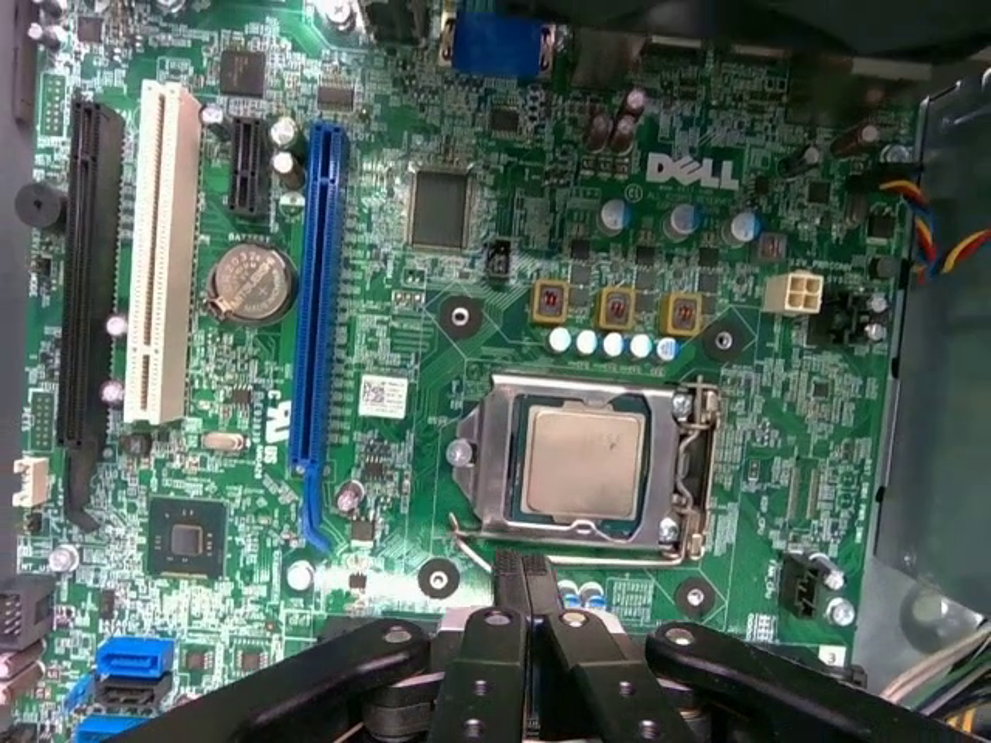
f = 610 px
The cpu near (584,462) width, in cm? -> 3.2 cm
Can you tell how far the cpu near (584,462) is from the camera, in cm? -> 16.9 cm
